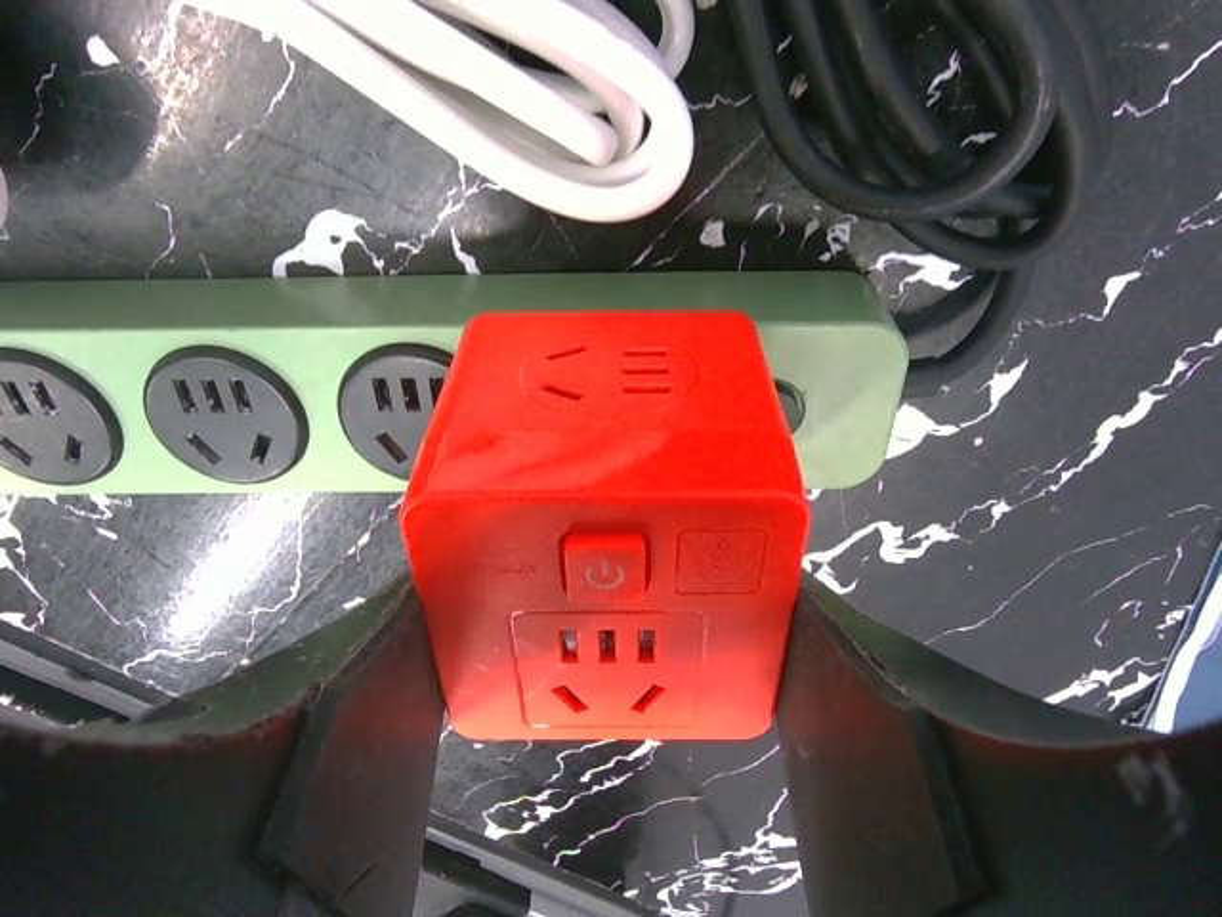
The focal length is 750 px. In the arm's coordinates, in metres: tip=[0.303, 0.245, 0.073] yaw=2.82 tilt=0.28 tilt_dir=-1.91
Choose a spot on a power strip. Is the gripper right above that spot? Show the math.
Power strip: pixel (214, 386)
Where the gripper would land: (609, 564)
Error right in the image ≈ -0.089 m
Error up in the image ≈ 0.022 m
Image right, in the arm's axes = (cos(yaw), sin(yaw)) = (cos(2.82), sin(2.82)) = (-0.949, 0.316)
Image up, in the arm's axes = (-sin(yaw), cos(yaw)) = (-0.316, -0.949)
Move = error right * image right + error up * image up = -0.089 * (-0.949, 0.316) + 0.022 * (-0.316, -0.949) = (0.078, -0.049) m
Target = tip + move = (0.303, 0.245) + (0.078, -0.049) = (0.381, 0.196) m
Length of the move = sqrt(0.078^2 + (-0.049)^2) = 0.092 m
Lined up (within 0.02 m)? 0.092 >= 0.02, so no
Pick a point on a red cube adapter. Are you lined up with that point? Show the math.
Red cube adapter: pixel (608, 514)
Where the gripper would land: (609, 564)
Error right in the image ≈ 0.000 m
Error up in the image ≈ 0.034 m
Image right, in the arm's axes = (cos(yaw), sin(yaw)) = (cos(2.82), sin(2.82)) = (-0.949, 0.316)
Image up, in the arm's axes = (-sin(yaw), cos(yaw)) = (-0.316, -0.949)
Move = error right * image right + error up * image up = 0.000 * (-0.949, 0.316) + 0.034 * (-0.316, -0.949) = (-0.011, -0.032) m
Target = tip + move = (0.303, 0.245) + (-0.011, -0.032) = (0.292, 0.213) m
Length of the move = sqrt((-0.011)^2 + (-0.032)^2) = 0.034 m
Lined up (within 0.02 m)? 0.034 >= 0.02, so no
